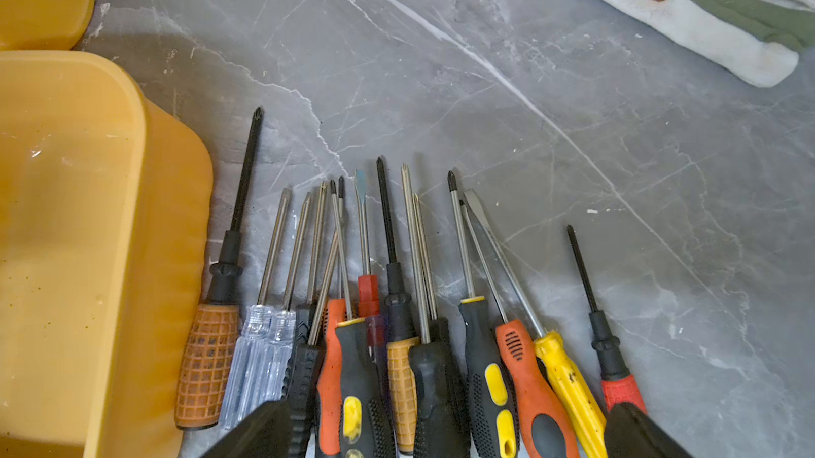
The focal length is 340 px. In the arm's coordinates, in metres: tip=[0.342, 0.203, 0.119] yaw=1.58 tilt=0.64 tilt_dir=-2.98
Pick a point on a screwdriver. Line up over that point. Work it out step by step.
Screwdriver: at (208, 351)
Spot straight below the gripper: (460, 348)
Gap right in the image ≈ -0.143 m
Gap up in the image ≈ -0.002 m
Image right, in the arm's axes = (cos(yaw), sin(yaw)) = (cos(1.58), sin(1.58)) = (-0.009, 1.000)
Image up, in the arm's axes = (-sin(yaw), cos(yaw)) = (-1.000, -0.009)
Move = gap right · image right + gap up · image up = -0.143 · (-0.009, 1.000) + (-0.002) · (-1.000, -0.009) = (0.003, -0.143) m
Goal = tip + move = (0.342, 0.203) + (0.003, -0.143) = (0.345, 0.060) m
Distance to move = √(0.003² + (-0.143)²) = 0.143 m
Lined up already (within 0.02 m)? 0.143 ≥ 0.02, so no
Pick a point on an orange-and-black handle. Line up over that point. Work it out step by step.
Orange-and-black handle: at (546, 427)
Spot straight below the gripper: (460, 348)
Gap right in the image ≈ 0.045 m
Gap up in the image ≈ -0.031 m
Image right, in the arm's axes = (cos(yaw), sin(yaw)) = (cos(1.58), sin(1.58)) = (-0.009, 1.000)
Image up, in the arm's axes = (-sin(yaw), cos(yaw)) = (-1.000, -0.009)
Move = gap right · image right + gap up · image up = 0.045 · (-0.009, 1.000) + (-0.031) · (-1.000, -0.009) = (0.031, 0.045) m
Goal = tip + move = (0.342, 0.203) + (0.031, 0.045) = (0.373, 0.248) m
Distance to move = √(0.031² + 0.045²) = 0.055 m
Lined up already (within 0.02 m)? 0.055 ≥ 0.02, so no
